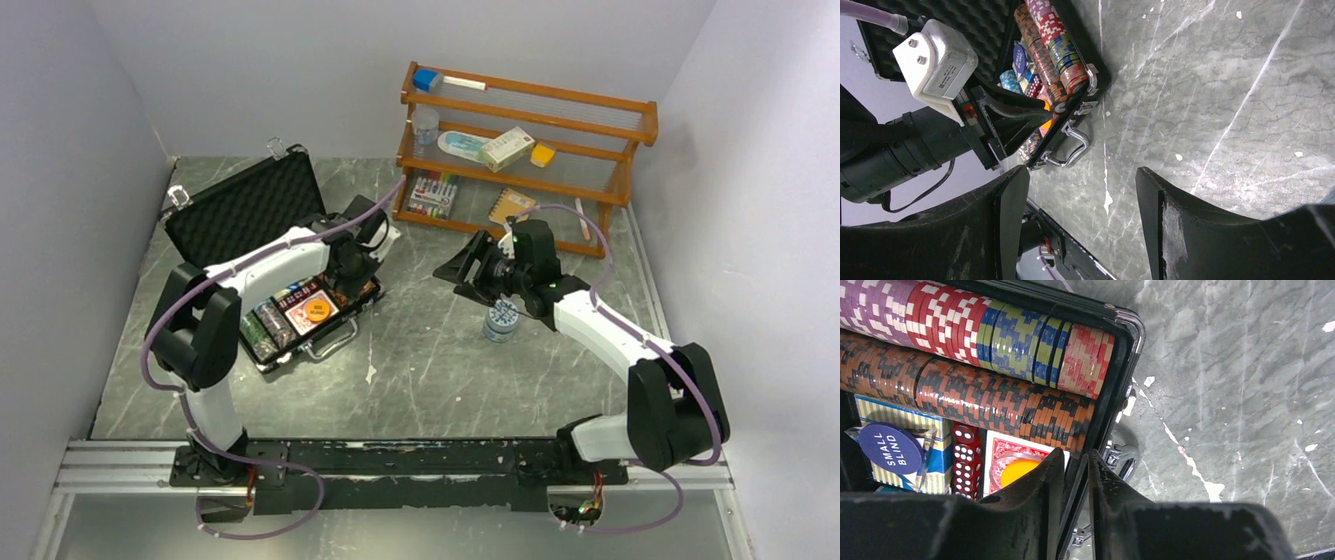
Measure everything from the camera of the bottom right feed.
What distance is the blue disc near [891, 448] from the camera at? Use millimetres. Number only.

188

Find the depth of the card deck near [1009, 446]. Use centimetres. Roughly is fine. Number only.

19

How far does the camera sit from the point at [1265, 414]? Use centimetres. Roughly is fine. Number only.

19

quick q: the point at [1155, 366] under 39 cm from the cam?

yes

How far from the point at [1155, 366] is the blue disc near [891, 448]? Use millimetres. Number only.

204

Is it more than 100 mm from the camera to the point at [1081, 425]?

yes

